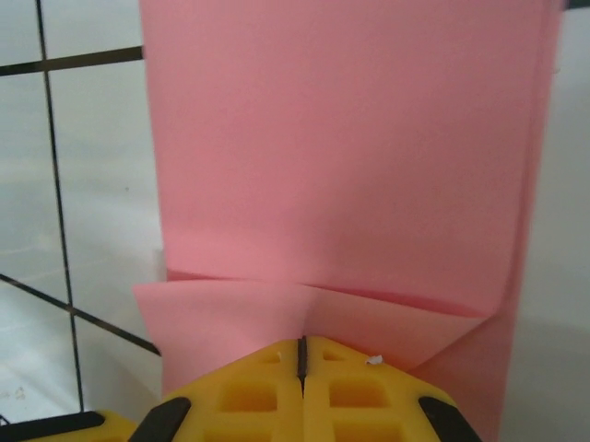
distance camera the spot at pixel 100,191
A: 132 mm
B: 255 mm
A
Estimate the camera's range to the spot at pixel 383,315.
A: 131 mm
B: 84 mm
B
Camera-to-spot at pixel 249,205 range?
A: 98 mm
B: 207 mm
A
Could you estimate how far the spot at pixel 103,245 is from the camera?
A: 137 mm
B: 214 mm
A
